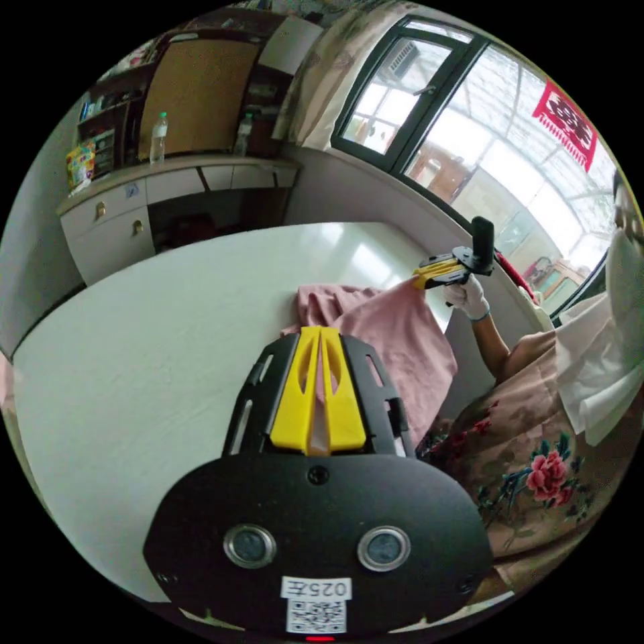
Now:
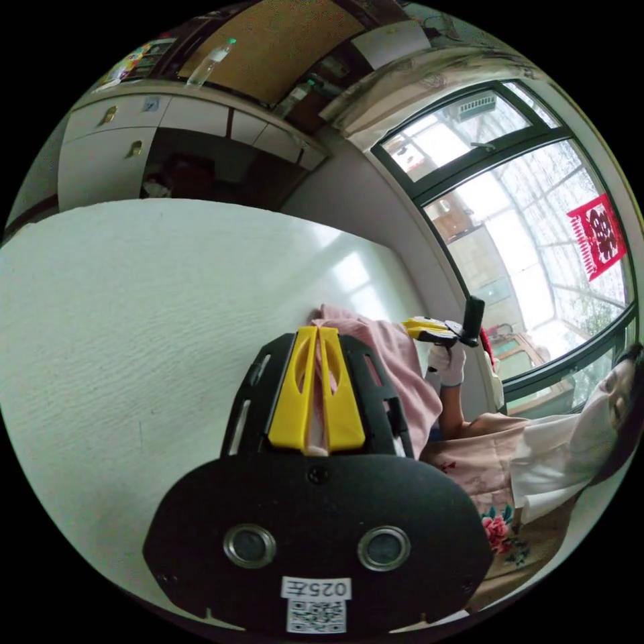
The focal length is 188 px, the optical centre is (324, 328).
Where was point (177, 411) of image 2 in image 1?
[219, 365]
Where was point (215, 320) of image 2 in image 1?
[236, 312]
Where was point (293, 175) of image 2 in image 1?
[279, 197]
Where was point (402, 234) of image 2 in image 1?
[390, 205]
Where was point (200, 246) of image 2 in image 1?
[216, 275]
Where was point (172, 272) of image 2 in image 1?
[203, 294]
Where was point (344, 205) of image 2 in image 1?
[331, 203]
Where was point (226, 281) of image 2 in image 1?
[238, 289]
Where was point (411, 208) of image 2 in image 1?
[390, 180]
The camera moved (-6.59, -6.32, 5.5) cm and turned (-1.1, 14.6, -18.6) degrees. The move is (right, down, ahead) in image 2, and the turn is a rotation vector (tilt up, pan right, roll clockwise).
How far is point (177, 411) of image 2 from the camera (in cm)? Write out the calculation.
In image 1: (219, 365)
Lens distortion: too large to triangulate
Depth ≈ 9.4 cm
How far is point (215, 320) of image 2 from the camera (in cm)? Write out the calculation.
In image 1: (236, 312)
Lens distortion: too large to triangulate
Depth ≈ 13.8 cm
